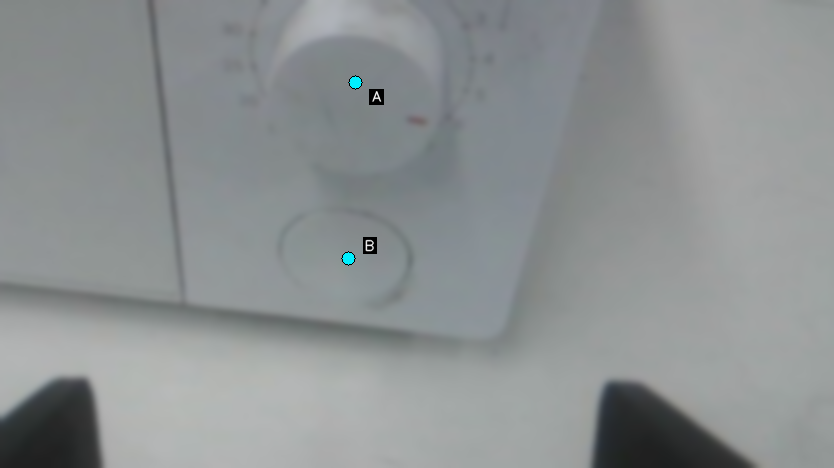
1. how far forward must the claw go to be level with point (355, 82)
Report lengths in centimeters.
around 7.6 cm
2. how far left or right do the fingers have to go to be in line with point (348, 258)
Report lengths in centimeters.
0.3 cm to the right
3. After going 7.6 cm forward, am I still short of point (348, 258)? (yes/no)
yes
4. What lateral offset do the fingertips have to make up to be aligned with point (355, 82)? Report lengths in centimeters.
0.4 cm to the right
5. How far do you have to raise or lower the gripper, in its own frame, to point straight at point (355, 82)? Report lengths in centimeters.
3.3 cm up
